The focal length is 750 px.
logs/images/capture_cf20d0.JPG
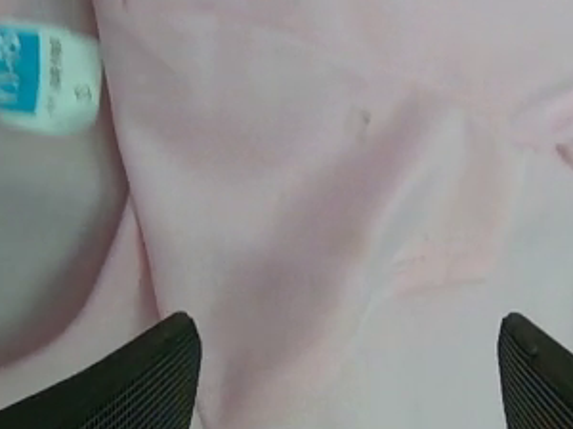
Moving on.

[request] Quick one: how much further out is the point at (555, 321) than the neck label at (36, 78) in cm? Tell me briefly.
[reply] 14.9 cm behind.
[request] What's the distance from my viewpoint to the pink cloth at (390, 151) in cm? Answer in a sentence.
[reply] Its depth is about 26.5 cm.
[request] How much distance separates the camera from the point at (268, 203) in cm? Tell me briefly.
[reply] Roughly 24.0 cm.
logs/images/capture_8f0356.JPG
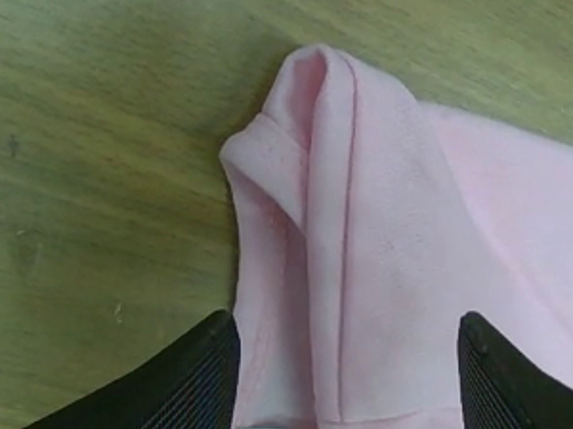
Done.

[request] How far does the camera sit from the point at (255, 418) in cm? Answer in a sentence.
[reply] The depth is 20.6 cm.
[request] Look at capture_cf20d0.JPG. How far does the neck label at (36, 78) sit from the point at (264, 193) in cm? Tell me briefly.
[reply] Around 7.6 cm.
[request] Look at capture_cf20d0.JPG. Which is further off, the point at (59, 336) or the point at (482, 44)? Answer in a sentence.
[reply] I think the point at (482, 44).
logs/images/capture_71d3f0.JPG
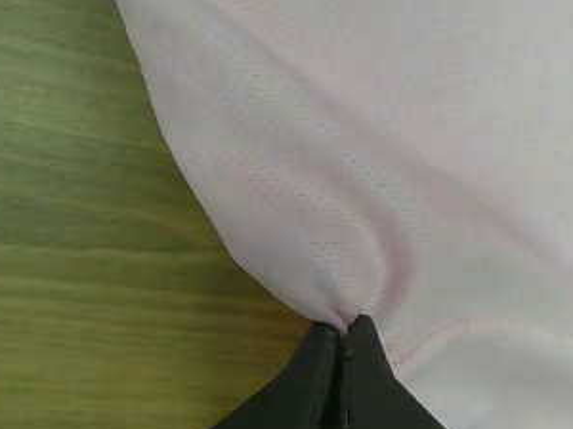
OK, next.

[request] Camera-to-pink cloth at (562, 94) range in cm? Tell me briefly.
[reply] Roughly 17.3 cm.
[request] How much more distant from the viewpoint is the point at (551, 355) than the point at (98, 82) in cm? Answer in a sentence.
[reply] The point at (551, 355) is farther by 3.0 cm.
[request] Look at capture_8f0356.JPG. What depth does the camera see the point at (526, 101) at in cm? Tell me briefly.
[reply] Roughly 20.5 cm.
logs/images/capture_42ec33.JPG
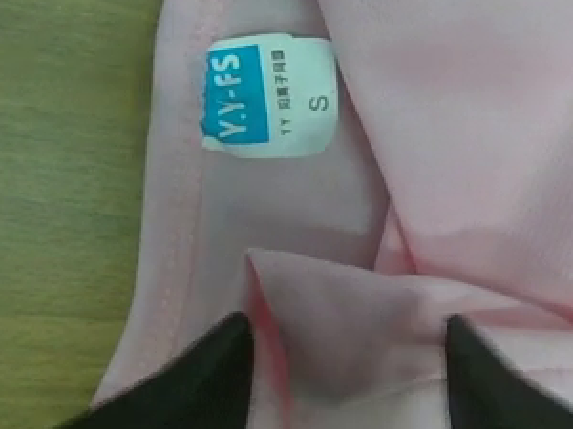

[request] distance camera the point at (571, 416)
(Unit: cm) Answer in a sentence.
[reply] The point at (571, 416) sits about 8.8 cm away.
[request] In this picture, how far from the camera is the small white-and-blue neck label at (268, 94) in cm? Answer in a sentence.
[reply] That's 16.0 cm.
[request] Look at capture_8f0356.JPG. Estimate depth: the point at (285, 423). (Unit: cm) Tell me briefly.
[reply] Depth: 20.8 cm.
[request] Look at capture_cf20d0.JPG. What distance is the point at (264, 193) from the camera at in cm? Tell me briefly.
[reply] Somewhere near 23.9 cm.
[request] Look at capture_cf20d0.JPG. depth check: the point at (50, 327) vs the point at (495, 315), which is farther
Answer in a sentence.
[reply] The point at (495, 315), it's more distant.
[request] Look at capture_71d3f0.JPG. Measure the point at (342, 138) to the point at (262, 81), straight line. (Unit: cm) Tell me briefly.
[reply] approx 2.2 cm
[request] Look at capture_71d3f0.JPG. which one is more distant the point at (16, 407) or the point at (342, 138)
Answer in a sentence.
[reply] The point at (16, 407) is further.
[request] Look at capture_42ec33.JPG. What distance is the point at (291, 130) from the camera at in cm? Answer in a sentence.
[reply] The depth is 16.3 cm.
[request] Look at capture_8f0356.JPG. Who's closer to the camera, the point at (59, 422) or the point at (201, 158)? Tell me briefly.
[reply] The point at (59, 422), I think.
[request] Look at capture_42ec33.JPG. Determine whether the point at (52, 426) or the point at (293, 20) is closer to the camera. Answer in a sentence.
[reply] That's the point at (293, 20).
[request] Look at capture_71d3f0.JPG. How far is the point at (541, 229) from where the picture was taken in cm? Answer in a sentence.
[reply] That's 18.5 cm.
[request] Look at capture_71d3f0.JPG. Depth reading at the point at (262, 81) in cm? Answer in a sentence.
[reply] It's roughly 16.5 cm from the lens.
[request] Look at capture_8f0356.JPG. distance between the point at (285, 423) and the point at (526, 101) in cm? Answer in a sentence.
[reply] My estimate is 11.3 cm.
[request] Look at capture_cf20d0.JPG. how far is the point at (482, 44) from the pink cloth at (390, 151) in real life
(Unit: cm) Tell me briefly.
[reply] Roughly 5.7 cm.
